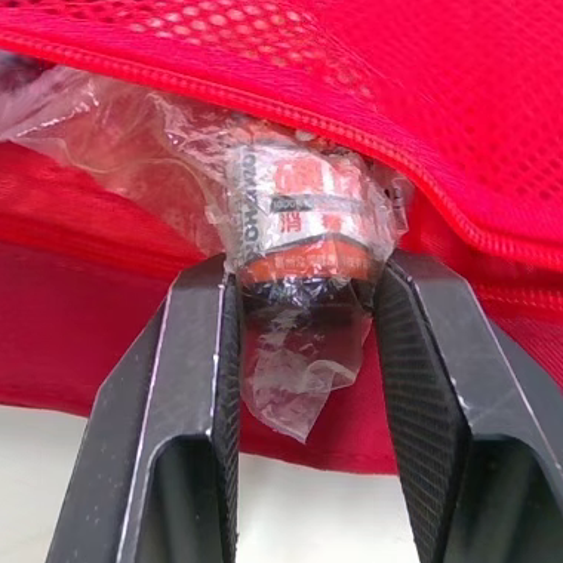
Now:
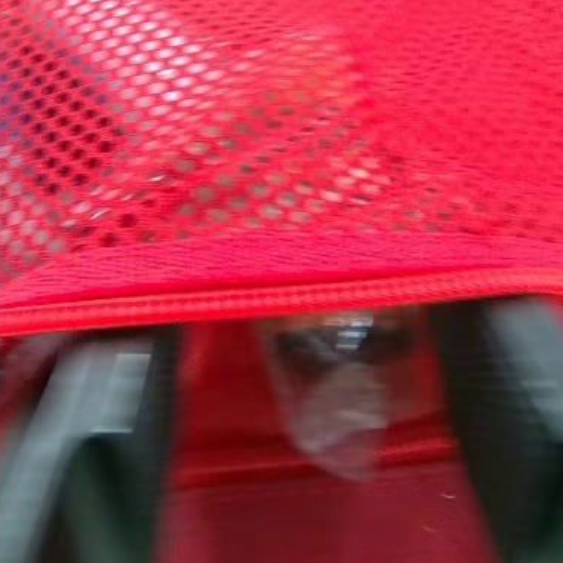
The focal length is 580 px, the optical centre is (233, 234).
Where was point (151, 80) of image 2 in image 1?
out of view
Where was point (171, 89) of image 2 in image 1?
out of view
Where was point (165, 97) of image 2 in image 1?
out of view
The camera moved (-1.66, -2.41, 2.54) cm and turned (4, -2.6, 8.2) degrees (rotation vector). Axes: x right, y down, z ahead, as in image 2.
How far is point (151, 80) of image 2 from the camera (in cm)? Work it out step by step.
Match in image 1: out of view, so can't triangulate
Estimated depth ≈ 13.5 cm
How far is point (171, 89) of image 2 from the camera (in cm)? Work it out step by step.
Match in image 1: out of view, so can't triangulate
Estimated depth ≈ 13.2 cm
